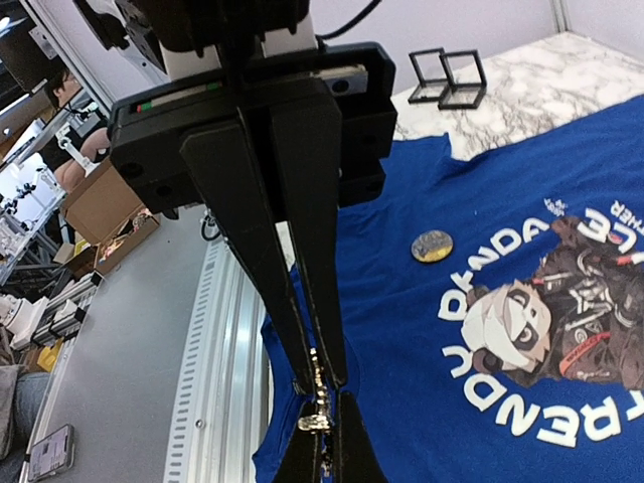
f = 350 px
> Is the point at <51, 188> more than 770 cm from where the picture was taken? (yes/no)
No
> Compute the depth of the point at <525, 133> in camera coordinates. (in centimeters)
Somewhere near 38.7 cm.
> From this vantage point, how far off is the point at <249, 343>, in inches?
The point at <249, 343> sits about 14.7 in away.
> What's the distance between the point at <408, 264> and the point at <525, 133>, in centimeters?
It comes to 25.4 cm.
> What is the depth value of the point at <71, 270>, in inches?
98.8 in or so.
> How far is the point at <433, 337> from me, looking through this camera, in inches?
Close to 10.7 in.
